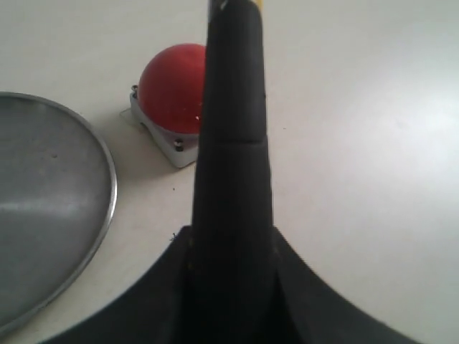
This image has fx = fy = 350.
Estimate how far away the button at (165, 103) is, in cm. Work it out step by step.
Real size ~ 8.7 cm
Opposite edges: (161, 150), (171, 47)
Size in pixels = sqrt((171 - 161)**2 + (150 - 47)**2) = 103 px
Distance = focal length * real size / size in pixels = 350 * 8.7 / 103 = 29.6 cm
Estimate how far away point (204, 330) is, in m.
0.06
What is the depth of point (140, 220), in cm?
27.9
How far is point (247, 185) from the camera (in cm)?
8.3
